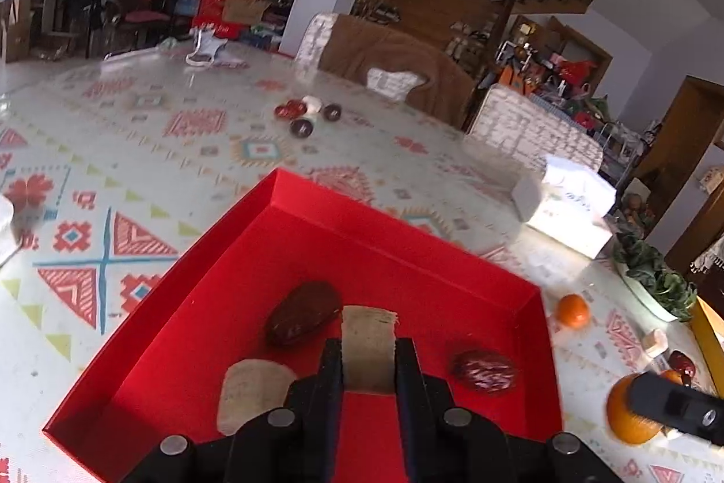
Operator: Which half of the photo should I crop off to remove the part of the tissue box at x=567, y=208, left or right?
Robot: Right.
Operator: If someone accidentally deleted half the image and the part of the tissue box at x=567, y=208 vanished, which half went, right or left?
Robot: Right.
